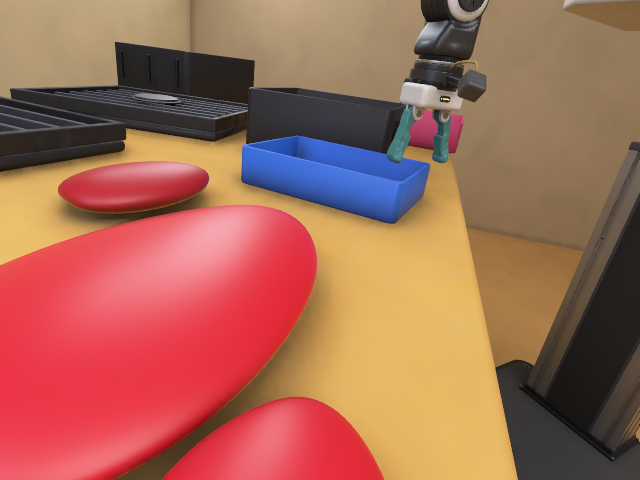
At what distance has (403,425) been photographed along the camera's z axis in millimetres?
225

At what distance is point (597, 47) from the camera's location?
2376 mm

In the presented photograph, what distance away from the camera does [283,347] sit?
0.899ft

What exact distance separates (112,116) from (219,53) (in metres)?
2.434

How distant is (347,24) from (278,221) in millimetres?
2771

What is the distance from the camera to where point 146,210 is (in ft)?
1.450

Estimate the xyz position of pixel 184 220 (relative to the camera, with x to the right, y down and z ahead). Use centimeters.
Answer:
(-11.4, -1.6, 32.8)

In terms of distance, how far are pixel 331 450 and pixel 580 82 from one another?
3.026 m

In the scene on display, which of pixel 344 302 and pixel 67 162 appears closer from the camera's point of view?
pixel 344 302

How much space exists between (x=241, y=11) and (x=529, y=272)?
2670 millimetres

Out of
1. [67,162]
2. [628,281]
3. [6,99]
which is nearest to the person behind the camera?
[67,162]

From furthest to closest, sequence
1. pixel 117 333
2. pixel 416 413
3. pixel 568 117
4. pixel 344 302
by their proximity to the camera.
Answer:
pixel 568 117 > pixel 344 302 > pixel 416 413 > pixel 117 333

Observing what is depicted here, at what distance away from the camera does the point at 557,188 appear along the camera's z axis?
2.712m

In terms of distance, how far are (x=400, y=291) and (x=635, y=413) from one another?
818 millimetres

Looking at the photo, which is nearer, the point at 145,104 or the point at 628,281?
the point at 628,281

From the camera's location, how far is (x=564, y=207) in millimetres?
2743

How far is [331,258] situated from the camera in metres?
0.413

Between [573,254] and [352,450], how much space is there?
10.210 feet

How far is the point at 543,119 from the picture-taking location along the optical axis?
8.488ft

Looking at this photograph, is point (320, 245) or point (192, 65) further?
point (192, 65)

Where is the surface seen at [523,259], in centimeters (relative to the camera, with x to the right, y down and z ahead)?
(132.0, 12.6, 253.1)

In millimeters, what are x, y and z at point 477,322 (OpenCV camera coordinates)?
(135, 71, 335)

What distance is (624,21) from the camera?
2.281 ft
